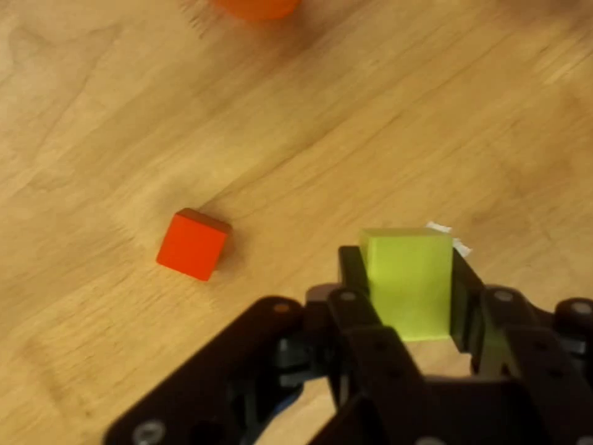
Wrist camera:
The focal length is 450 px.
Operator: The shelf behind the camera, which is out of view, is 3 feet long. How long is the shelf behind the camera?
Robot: The shelf is 3 feet long.
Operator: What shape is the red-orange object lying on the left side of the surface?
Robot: It is shaped like a cube.
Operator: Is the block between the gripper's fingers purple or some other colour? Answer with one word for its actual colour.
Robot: Yellow-green
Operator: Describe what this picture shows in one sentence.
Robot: A dark gripper holds a yellow-green block above a wooden surface, with a red-orange cube lying nearby and an orange object partly visible at the top edge.
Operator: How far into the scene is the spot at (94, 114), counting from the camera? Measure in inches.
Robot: around 11.1 inches
